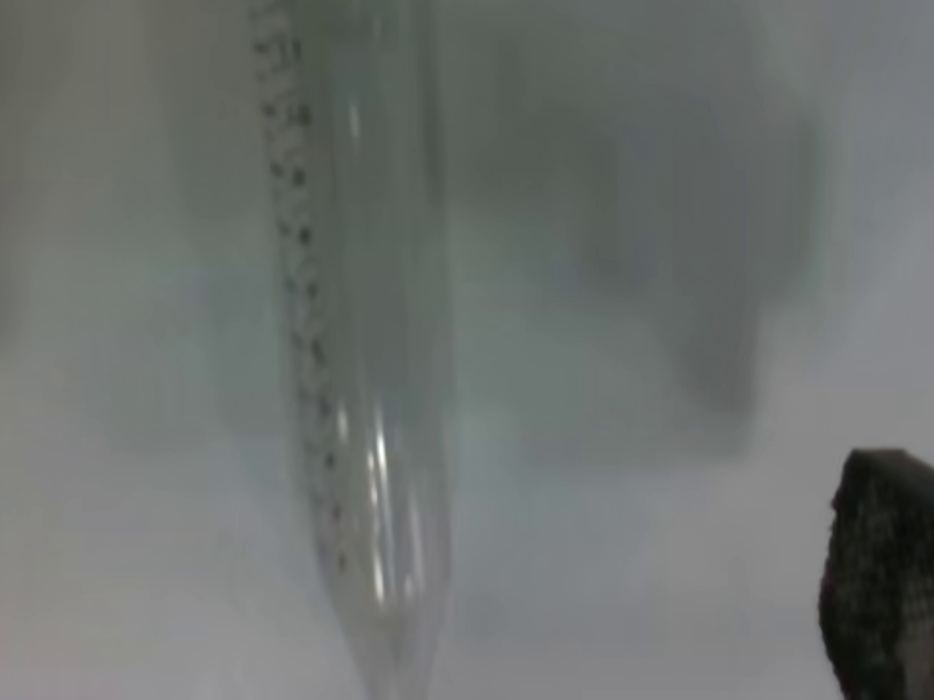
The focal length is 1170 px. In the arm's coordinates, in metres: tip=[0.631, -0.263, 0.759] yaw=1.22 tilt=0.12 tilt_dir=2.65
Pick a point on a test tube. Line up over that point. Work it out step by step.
Test tube: pixel (342, 251)
Going straight down, the gripper lands at: (358, 404)
Error right in the picture ≈ -0.002 m
Error up in the picture ≈ 0.021 m
Picture right, in the arm's axes = (cos(yaw), sin(yaw)) = (cos(1.22), sin(1.22)) = (0.344, 0.939)
Picture up, in the arm's axes = (-sin(yaw), cos(yaw)) = (-0.939, 0.344)
Move = error right * picture right + error up * picture up = -0.002 * (0.344, 0.939) + 0.021 * (-0.939, 0.344) = (-0.020, 0.005) m
New position = tip + move = (0.631, -0.263) + (-0.020, 0.005) = (0.611, -0.258) m
Length of the move = sqrt((-0.020)^2 + 0.005^2) = 0.021 m
Lined up to begin with (within 0.02 m)? 0.021 >= 0.02, so no
